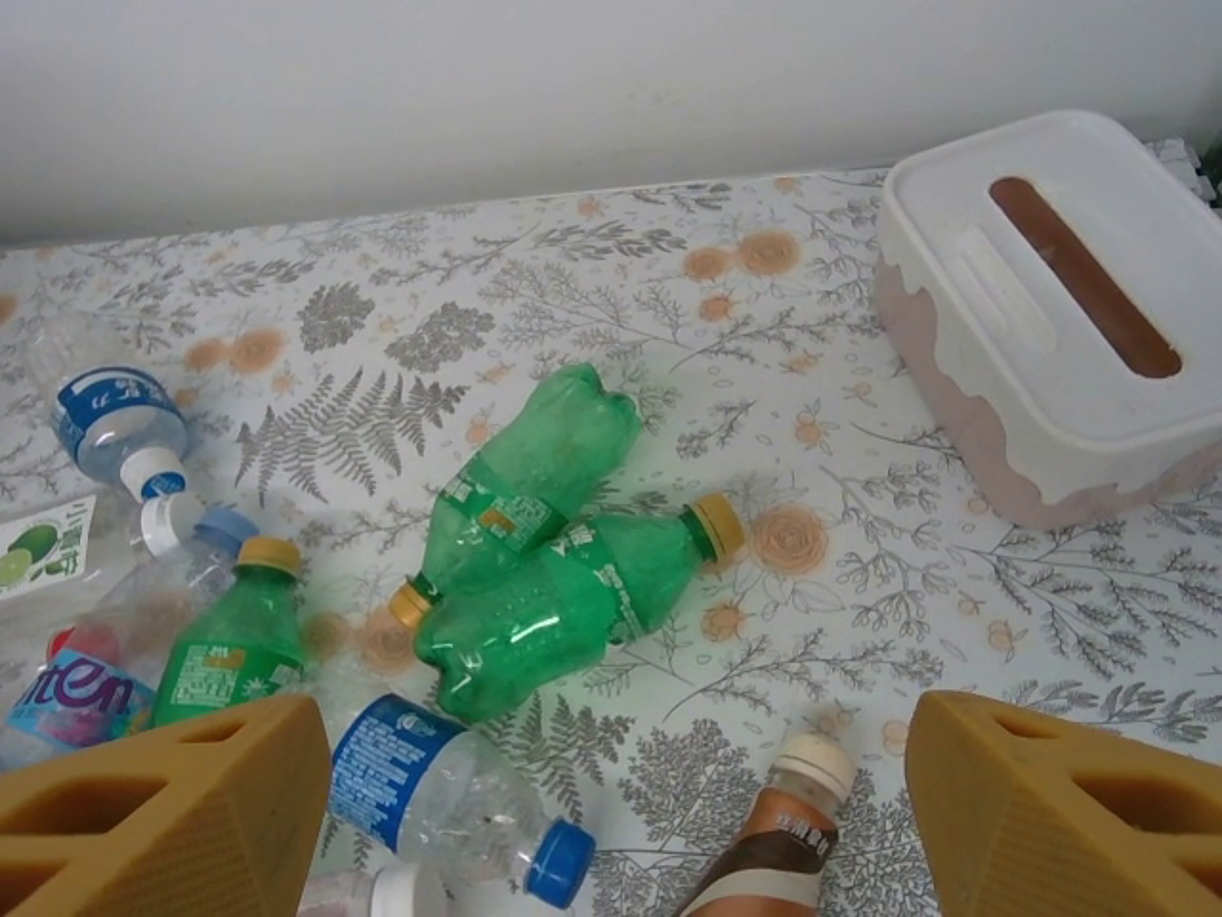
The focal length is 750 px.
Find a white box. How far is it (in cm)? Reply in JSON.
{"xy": [1070, 325], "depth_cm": 32.7}
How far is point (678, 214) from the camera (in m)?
0.521
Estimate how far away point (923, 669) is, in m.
0.347
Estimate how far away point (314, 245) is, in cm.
57.5
